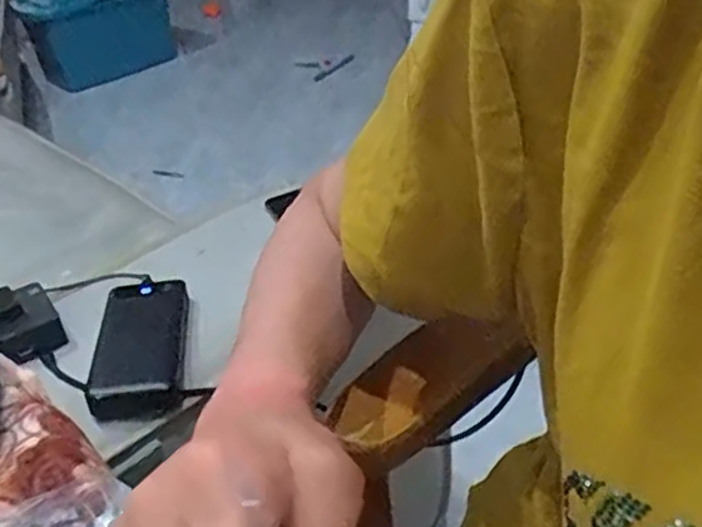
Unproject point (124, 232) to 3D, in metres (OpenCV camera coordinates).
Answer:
(-0.376, -0.051, 1.226)

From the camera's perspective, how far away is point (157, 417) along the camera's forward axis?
1.961ft

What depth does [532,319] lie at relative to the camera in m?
0.328

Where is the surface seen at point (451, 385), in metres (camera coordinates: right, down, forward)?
(0.058, 0.071, 0.437)

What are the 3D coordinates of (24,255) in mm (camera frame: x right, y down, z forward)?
(-503, -13, 1129)

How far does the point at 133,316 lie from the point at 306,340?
364mm

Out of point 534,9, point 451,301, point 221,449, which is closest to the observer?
point 221,449

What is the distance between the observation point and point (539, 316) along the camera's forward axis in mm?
321

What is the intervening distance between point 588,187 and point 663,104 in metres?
0.033

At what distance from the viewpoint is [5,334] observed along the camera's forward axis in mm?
636

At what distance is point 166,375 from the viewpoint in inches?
23.39

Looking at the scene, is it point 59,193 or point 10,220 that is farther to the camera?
point 59,193

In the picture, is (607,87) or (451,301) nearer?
(607,87)

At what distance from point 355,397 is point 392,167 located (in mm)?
155

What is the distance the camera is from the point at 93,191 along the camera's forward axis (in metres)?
1.383

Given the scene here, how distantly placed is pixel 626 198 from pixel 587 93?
3.5 cm

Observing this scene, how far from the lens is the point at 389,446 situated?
16.24 inches

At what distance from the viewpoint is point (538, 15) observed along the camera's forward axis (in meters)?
0.243

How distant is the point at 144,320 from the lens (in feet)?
2.149

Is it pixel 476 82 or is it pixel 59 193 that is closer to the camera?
pixel 476 82

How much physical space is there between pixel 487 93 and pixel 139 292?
502mm

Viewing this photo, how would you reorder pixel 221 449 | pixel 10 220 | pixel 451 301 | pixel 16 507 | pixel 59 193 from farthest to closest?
pixel 59 193
pixel 10 220
pixel 16 507
pixel 451 301
pixel 221 449
